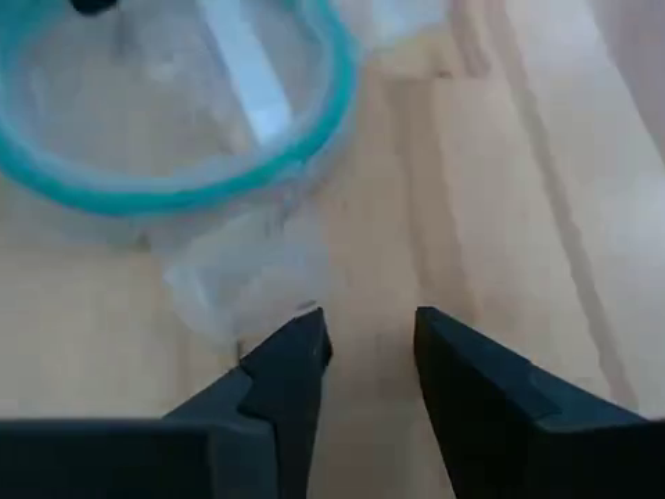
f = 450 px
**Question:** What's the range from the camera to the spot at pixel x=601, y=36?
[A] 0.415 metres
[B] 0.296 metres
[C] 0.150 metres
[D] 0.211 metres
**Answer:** [C]

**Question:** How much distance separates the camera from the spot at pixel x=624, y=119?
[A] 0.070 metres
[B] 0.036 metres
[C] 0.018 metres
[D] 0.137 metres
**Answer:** [D]

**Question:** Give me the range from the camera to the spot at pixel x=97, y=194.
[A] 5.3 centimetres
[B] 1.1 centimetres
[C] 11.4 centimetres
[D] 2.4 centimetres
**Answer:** [C]

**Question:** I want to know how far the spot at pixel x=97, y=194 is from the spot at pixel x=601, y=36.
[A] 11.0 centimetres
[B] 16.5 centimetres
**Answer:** [B]

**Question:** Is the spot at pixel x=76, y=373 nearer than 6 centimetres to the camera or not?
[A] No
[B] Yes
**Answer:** [A]

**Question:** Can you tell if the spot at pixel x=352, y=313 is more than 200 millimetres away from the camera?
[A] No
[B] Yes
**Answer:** [A]

